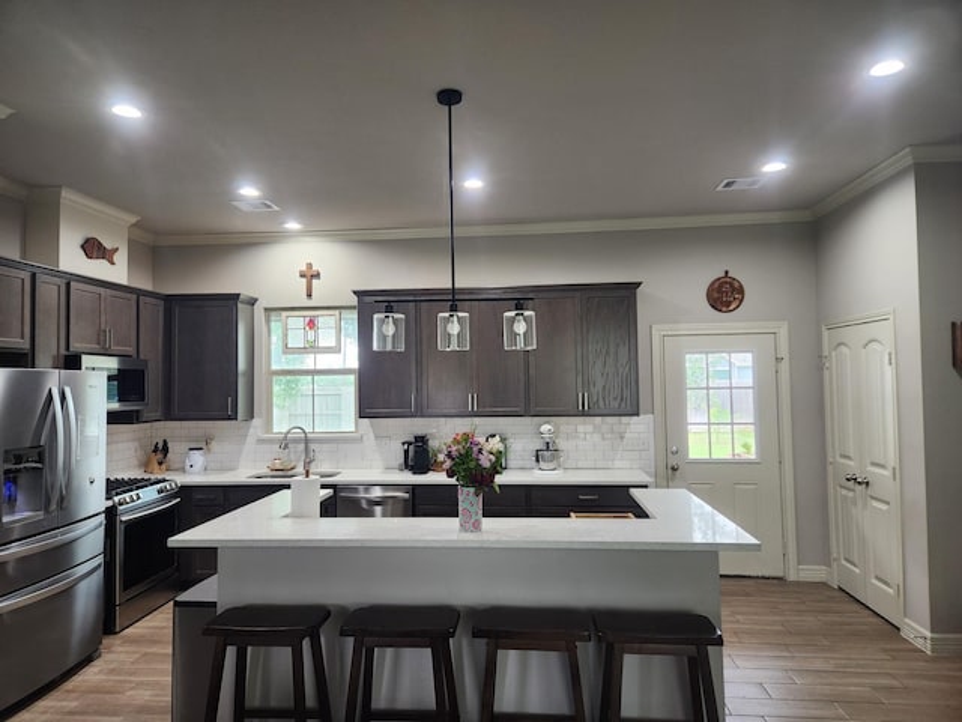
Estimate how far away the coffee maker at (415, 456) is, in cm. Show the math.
Edge pixels: (416, 434), (416, 474)
Physical size ≈ 32.4 cm
Size in the image = 474 - 434 = 40 px
Focal length ≈ 590 px
Depth = focal length × physical size / size in the image = 590 × 32.4 / 40 = 477.9 cm
